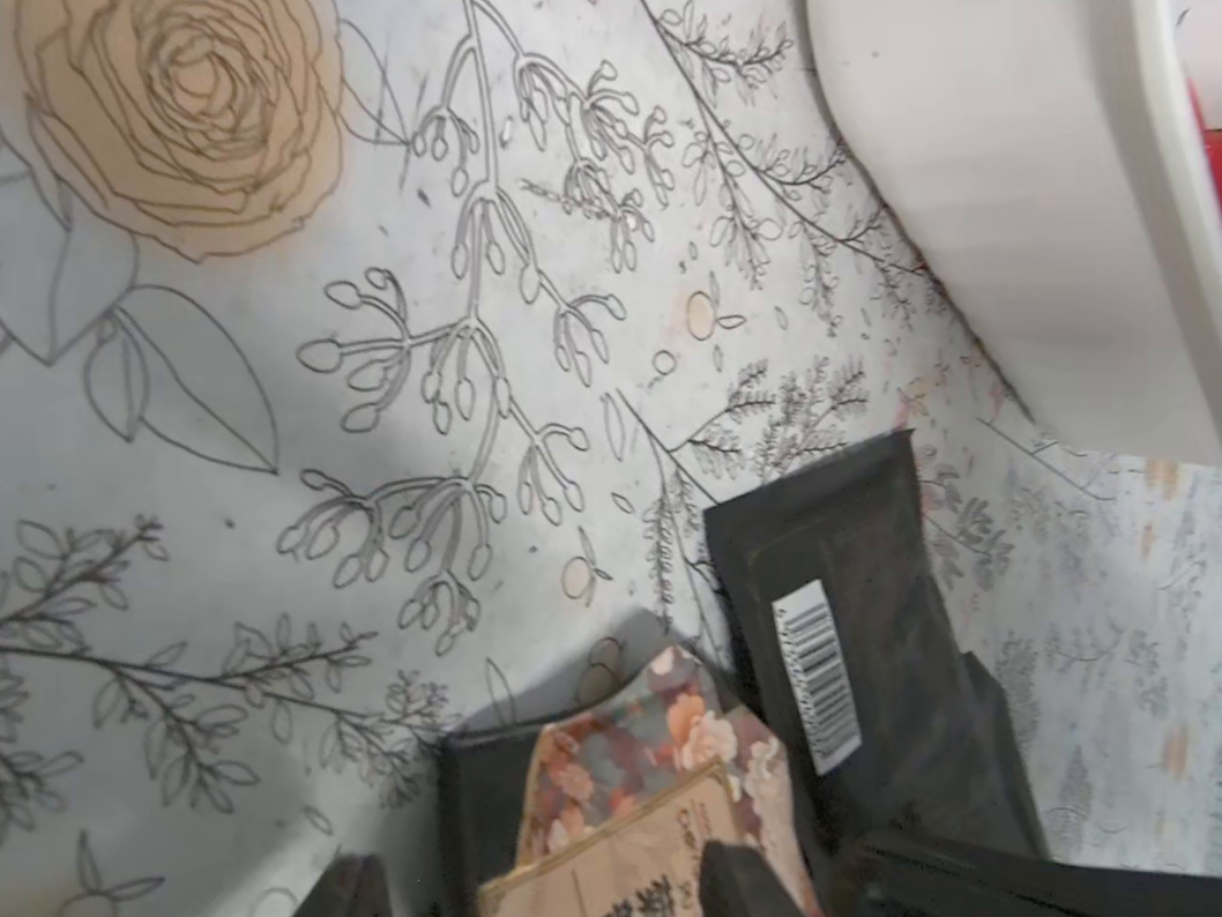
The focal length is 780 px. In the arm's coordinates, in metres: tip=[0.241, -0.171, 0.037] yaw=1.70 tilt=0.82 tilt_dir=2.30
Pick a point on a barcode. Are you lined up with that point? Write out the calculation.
Barcode: pixel (800, 613)
Going straight down, the gripper lands at: (409, 799)
Offset right in the picture ~ 0.092 m
Offset up in the picture ~ 0.013 m
Picture right, in the arm's axes = (cos(yaw), sin(yaw)) = (cos(1.70), sin(1.70)) = (-0.129, 0.992)
Picture up, in the arm's axes = (-sin(yaw), cos(yaw)) = (-0.992, -0.129)
Move = offset right * picture right + offset up * picture up = 0.092 * (-0.129, 0.992) + 0.013 * (-0.992, -0.129) = (-0.025, 0.090) m
Target = tip + move = (0.241, -0.171) + (-0.025, 0.090) = (0.216, -0.081) m
Distance to move = sqrt((-0.025)**2 + 0.090**2) = 0.093 m
Lined up (within 0.02 m)? 0.093 >= 0.02, so no
